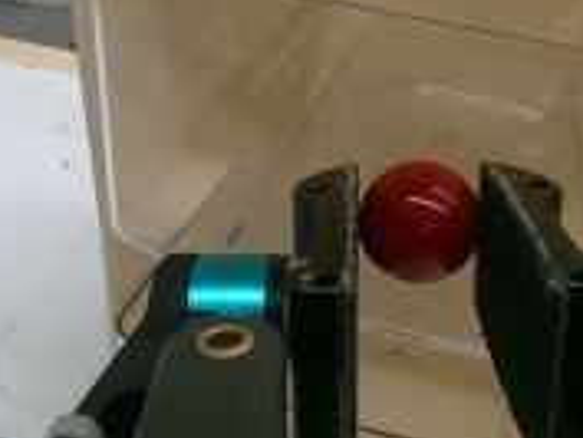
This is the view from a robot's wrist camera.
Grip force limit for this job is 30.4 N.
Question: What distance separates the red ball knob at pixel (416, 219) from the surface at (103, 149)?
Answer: I get 67 mm.

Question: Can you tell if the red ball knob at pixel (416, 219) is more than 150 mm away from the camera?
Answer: No.

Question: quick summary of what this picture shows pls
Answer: A shiny red ball sits between two black gripper jaws, with a clear plastic bin or panel behind it and a teal metallic band on the gripper at left.

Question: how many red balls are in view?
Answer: There is one red ball.

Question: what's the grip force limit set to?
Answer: The grip force limit is 30.4 N.

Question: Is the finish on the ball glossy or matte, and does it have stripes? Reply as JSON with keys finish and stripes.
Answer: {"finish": "glossy", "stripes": false}

